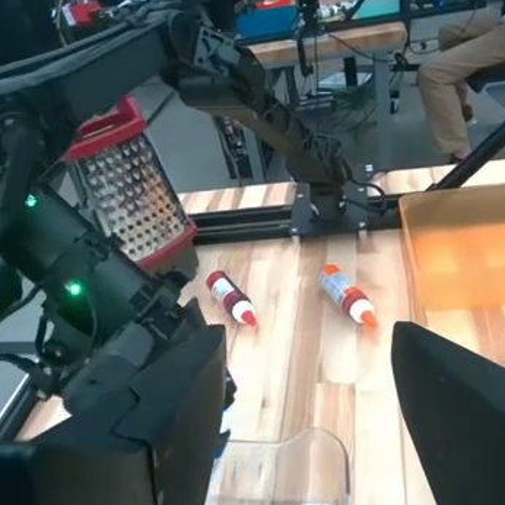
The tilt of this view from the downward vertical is 56 degrees.
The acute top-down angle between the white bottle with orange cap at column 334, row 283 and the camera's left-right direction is 69 degrees.
